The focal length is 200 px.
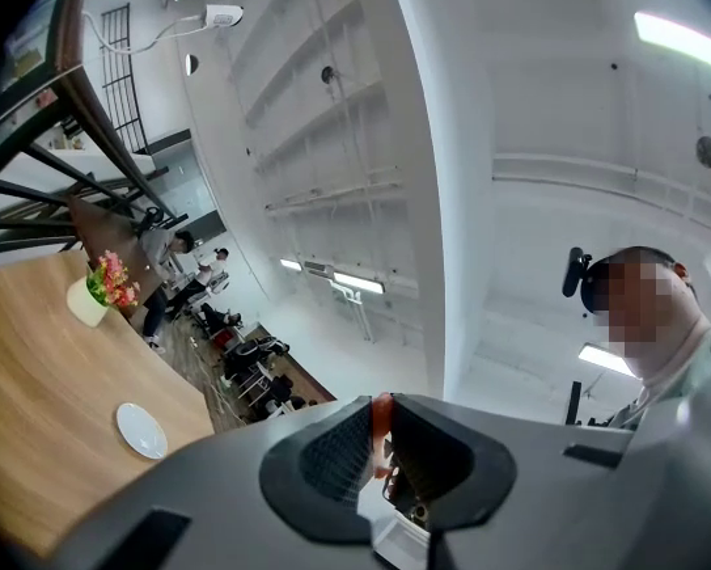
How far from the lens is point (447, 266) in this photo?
1159 mm

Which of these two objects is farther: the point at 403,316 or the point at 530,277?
the point at 403,316

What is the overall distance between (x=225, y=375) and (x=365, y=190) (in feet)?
14.618

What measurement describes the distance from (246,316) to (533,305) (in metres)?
7.136

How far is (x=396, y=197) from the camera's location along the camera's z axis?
2.552 m

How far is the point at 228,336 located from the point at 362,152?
555.5 cm

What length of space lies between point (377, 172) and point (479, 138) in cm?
154.8

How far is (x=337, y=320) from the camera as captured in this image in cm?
502.0

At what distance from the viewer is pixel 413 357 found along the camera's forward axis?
3508 millimetres

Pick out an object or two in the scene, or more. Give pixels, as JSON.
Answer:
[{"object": "shrimp", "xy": [380, 417]}]

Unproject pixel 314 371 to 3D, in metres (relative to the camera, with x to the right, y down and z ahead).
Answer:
(-0.879, 1.812, 3.944)

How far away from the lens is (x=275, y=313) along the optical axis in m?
6.141

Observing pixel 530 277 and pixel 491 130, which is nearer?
pixel 491 130

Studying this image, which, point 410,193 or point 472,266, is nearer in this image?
point 410,193

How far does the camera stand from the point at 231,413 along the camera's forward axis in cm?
252.1

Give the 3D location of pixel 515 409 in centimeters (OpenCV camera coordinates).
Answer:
(228.4, 179.8, 201.3)

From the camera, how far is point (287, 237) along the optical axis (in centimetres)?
576.1

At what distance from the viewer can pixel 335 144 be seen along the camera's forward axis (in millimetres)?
2973
